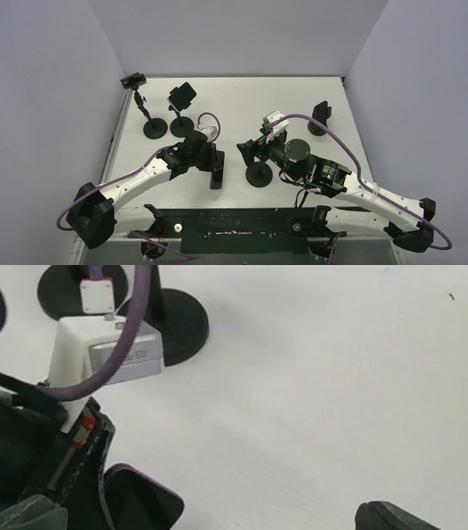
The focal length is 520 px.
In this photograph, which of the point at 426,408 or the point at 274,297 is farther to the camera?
the point at 274,297

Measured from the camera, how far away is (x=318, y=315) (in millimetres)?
624

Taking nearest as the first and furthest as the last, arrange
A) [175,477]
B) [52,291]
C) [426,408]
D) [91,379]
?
1. [91,379]
2. [175,477]
3. [426,408]
4. [52,291]

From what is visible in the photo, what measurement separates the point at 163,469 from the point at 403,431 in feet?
0.81

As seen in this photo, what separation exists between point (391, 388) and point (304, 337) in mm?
114

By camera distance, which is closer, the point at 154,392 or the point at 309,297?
the point at 154,392

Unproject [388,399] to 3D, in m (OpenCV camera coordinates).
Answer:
(0.163, 0.003, 0.552)

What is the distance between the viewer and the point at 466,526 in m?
0.47

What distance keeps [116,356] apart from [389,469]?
33.2 centimetres

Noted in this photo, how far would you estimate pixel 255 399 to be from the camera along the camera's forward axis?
55.3 cm

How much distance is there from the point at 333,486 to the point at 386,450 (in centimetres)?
6.9

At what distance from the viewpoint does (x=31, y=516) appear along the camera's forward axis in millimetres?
122

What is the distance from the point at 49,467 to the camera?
0.912 feet

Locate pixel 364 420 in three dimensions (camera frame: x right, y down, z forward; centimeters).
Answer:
(13.5, 2.5, 53.6)

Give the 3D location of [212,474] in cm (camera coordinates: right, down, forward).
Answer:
(-2.1, 7.6, 50.1)

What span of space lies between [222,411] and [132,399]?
9.9cm

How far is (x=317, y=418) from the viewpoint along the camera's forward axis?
0.54m

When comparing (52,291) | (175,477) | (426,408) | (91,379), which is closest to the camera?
(91,379)

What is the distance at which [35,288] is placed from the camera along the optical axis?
0.66 m

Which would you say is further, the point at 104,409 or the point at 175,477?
the point at 104,409

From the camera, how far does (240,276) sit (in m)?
0.67

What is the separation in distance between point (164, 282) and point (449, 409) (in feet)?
1.21

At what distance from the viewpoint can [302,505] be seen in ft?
1.57
